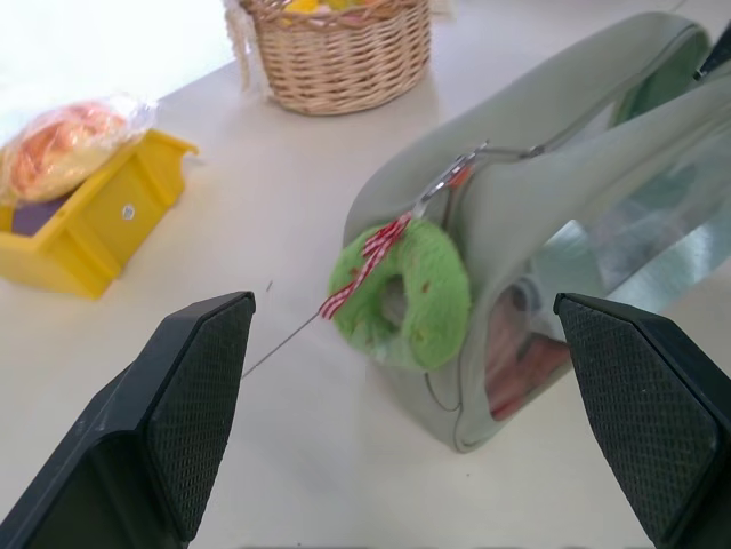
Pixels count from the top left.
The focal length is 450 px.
- depth reading for the spot at (391,309): 17.8 cm
- the red ribbon at (379,245) depth estimate: 16.4 cm
